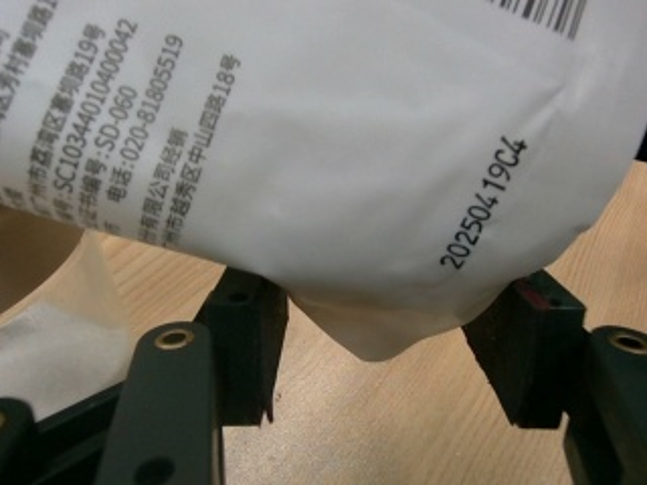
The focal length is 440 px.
Where along the depth axis is the surface at (x=182, y=93), counting from the camera? Report lengths in cm.
6.9 centimeters.
The surface at (x=219, y=267) or the surface at (x=75, y=437), farther from camera?
The surface at (x=219, y=267).
Depth check: which is nearer the camera, the surface at (x=459, y=407) or the surface at (x=332, y=213)?
The surface at (x=332, y=213).
dist the surface at (x=322, y=91) to the surface at (x=75, y=437)? Report lengths in cm.
6.2 centimeters.
Tell me the distance between the surface at (x=332, y=213) and the surface at (x=219, y=267). Report lengths in cm.
14.9 centimeters.
